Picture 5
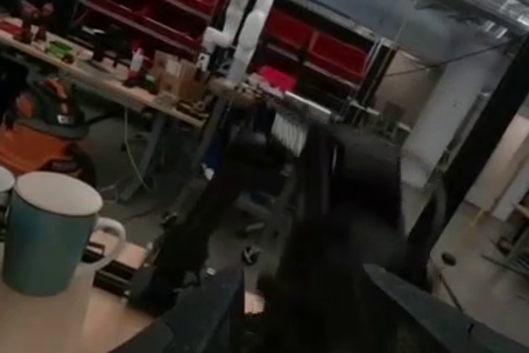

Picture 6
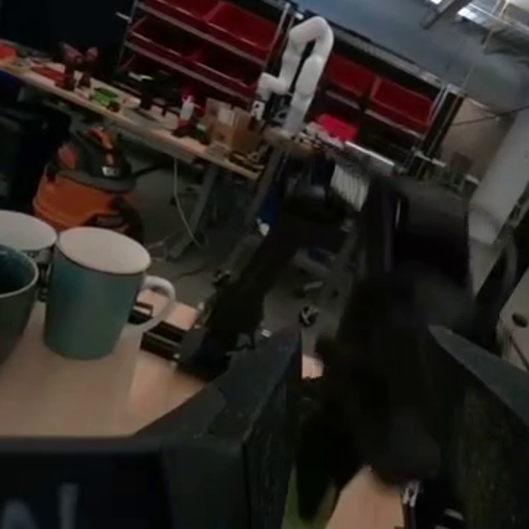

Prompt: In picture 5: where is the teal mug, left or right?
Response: Left

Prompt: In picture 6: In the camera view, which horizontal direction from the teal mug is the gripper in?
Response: Right

